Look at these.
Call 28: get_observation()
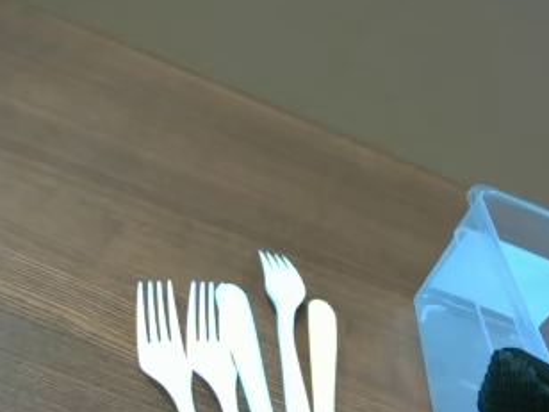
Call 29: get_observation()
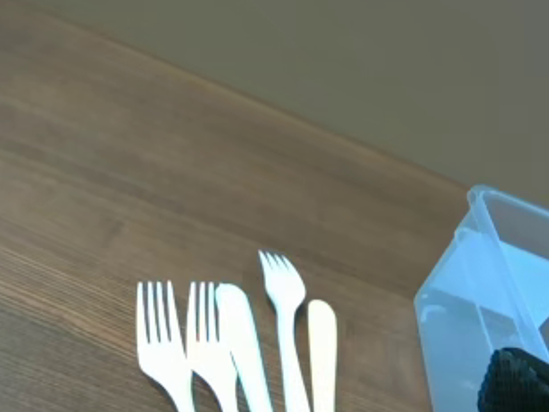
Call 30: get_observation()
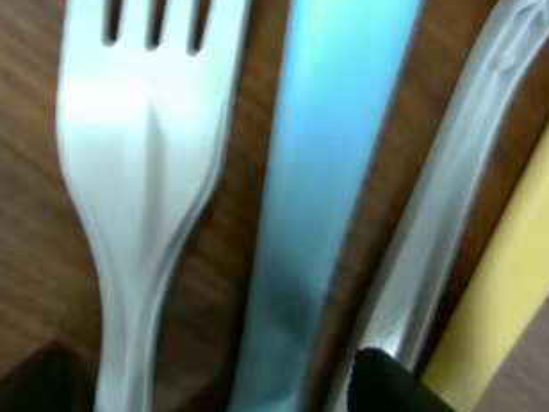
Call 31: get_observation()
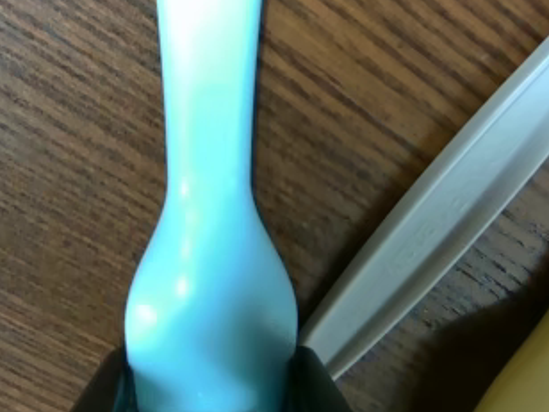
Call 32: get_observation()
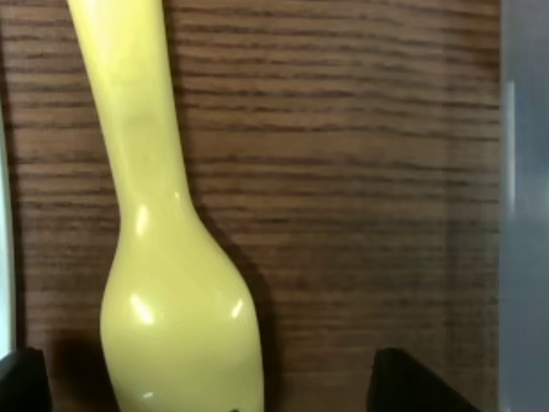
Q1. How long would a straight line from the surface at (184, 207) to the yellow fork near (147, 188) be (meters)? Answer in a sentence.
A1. A string stretched from the surface at (184, 207) to the yellow fork near (147, 188) would measure 0.007 metres.

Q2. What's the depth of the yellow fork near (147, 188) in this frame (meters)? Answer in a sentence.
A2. The range from the camera to the yellow fork near (147, 188) is 0.095 metres.

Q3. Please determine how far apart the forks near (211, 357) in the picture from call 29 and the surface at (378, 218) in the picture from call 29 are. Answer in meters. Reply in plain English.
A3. Straight-line distance, the forks near (211, 357) in the picture from call 29 to the surface at (378, 218) in the picture from call 29: 0.249 metres.

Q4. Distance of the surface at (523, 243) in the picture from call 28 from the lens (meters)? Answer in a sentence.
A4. Measured from the camera, the surface at (523, 243) in the picture from call 28 is 0.423 metres away.

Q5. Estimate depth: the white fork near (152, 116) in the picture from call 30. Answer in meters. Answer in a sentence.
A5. The image puts the white fork near (152, 116) in the picture from call 30 at a depth of 0.087 metres.

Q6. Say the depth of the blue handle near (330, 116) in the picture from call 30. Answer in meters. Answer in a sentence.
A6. The range from the camera to the blue handle near (330, 116) in the picture from call 30 is 0.094 metres.

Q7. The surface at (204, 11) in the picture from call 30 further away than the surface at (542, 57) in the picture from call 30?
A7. No.

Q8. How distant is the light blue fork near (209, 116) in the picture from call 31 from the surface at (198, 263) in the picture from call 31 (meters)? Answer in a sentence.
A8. The distance from the surface at (198, 263) in the picture from call 31 to the light blue fork near (209, 116) in the picture from call 31 is 0.021 metres.

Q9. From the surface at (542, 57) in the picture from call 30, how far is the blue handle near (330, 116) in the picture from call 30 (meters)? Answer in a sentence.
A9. The estimated distance from the blue handle near (330, 116) in the picture from call 30 to the surface at (542, 57) in the picture from call 30 is 0.044 metres.

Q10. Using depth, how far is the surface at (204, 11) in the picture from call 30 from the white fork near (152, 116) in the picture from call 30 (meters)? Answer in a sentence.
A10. The Euclidean distance from the surface at (204, 11) in the picture from call 30 to the white fork near (152, 116) in the picture from call 30 measures 0.019 metres.

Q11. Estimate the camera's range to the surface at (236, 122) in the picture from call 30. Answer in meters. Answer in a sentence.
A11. Relative to the camera, the surface at (236, 122) in the picture from call 30 sits at a depth of 0.096 metres.

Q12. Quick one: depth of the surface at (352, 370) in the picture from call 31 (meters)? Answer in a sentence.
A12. The surface at (352, 370) in the picture from call 31 has a depth from the camera of 0.105 metres.

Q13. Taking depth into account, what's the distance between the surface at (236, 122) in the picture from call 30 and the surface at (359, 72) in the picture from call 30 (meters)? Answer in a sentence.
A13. Between the surface at (236, 122) in the picture from call 30 and the surface at (359, 72) in the picture from call 30, the distance is 0.021 metres.

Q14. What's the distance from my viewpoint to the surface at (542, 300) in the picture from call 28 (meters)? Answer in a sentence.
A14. The z-distance from the camera to the surface at (542, 300) in the picture from call 28 is 0.446 metres.

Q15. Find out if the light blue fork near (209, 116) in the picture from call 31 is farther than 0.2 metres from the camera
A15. No.

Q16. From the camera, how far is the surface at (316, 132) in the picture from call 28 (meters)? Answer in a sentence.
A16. By my estimate, the surface at (316, 132) in the picture from call 28 is 0.614 metres from the camera.

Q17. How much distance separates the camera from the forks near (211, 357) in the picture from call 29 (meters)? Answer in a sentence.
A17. Seen from the camera, the forks near (211, 357) in the picture from call 29 lies at a depth of 0.320 metres.

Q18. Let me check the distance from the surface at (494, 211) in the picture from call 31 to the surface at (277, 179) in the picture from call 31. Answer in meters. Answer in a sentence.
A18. Between the surface at (494, 211) in the picture from call 31 and the surface at (277, 179) in the picture from call 31, the distance is 0.035 metres.

